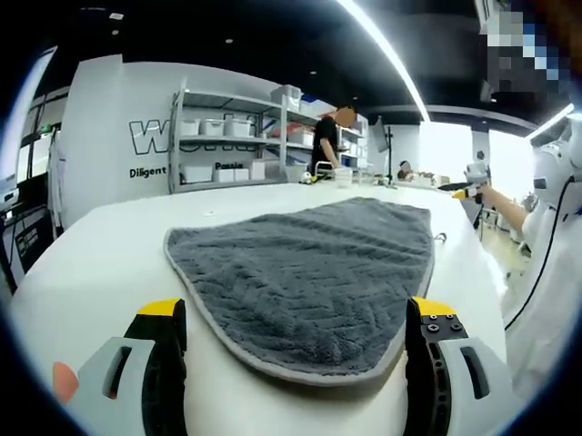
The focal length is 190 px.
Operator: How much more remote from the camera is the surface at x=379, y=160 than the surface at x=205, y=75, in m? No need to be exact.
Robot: That's about 3.7 m.
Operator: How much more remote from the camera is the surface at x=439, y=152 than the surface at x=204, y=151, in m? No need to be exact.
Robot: That's about 2.1 m.
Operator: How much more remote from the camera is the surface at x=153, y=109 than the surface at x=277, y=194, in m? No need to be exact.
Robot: That's about 0.9 m.
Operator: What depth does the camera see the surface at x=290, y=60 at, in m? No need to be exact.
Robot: The camera is 2.3 m from the surface at x=290, y=60.
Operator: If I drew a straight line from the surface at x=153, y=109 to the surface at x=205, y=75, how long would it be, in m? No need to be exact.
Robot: Estimated: 0.9 m.
